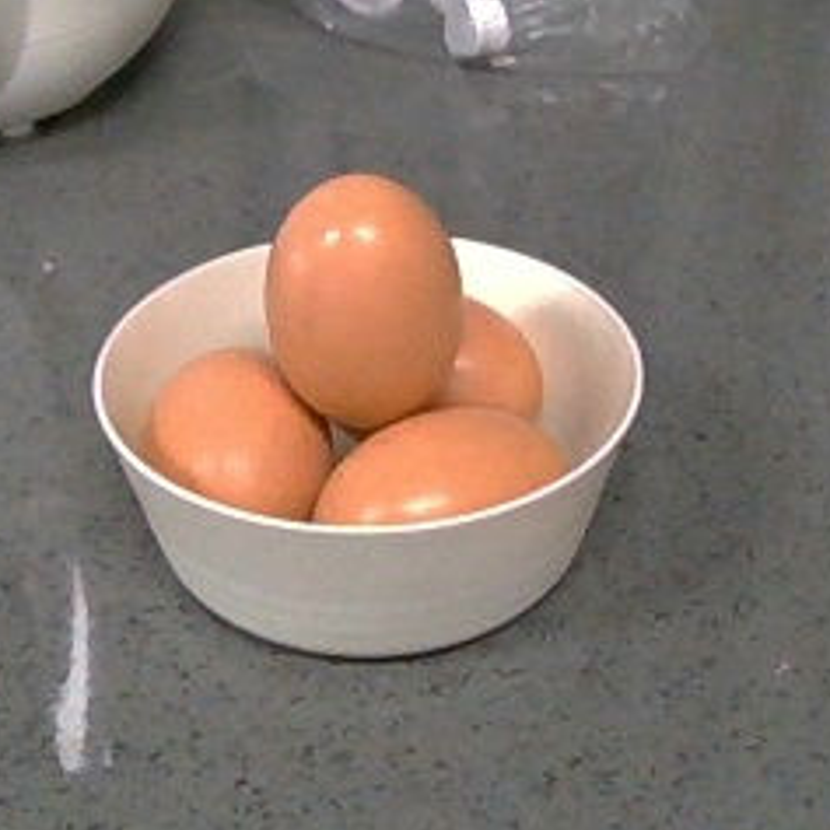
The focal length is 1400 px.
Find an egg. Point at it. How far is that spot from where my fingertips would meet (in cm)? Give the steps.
Where the fingertips would meet: at (515, 635), depth ≈ 10.0 cm
Egg: at (358, 285), depth ≈ 28.2 cm
Forward = object depth - fingertip depth = 28.2 - 10.0 = 18.2 cm
Right of the fingertips ≈ -1.7 cm
Down from the fingertips ≈ -3.0 cm
Total distance = sqrt(forward^2 + right^2 + down^2) = sqrt(18.2^2 + (-1.7)^2 + (-3.0)^2) = 18.5 cm
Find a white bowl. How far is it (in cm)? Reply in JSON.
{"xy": [369, 593], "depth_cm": 27.1}
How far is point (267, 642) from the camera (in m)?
0.297
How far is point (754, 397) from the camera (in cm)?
37.8
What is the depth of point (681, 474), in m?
0.348
